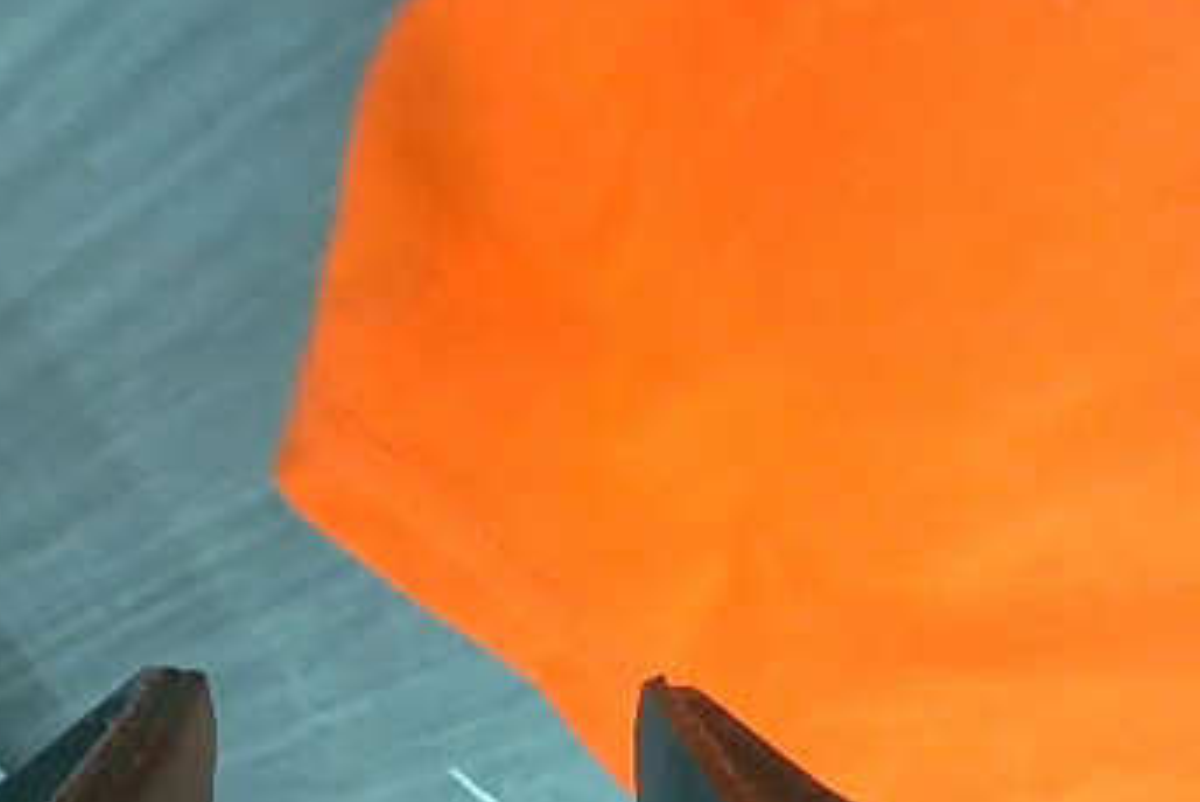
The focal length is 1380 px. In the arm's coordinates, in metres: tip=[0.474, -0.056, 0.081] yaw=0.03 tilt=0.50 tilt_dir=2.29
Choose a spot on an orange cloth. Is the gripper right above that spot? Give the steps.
Orange cloth: at (1009, 278)
Going straight down, the gripper lands at: (563, 459)
Offset right in the image: about 0.056 m
Offset up in the image: about 0.034 m
Image right, in the arm's axes = (cos(yaw), sin(yaw)) = (cos(0.03), sin(0.03)) = (1.000, 0.030)
Image up, in the arm's axes = (-sin(yaw), cos(yaw)) = (-0.030, 1.000)
Move = offset right * image right + offset up * image up = 0.056 * (1.000, 0.030) + 0.034 * (-0.030, 1.000) = (0.055, 0.036) m
Target = tip + move = (0.474, -0.056) + (0.055, 0.036) = (0.529, -0.020) m
Distance to move = sqrt(0.055^2 + 0.036^2) = 0.066 m
Lined up (within 0.02 m)? 0.066 >= 0.02, so no
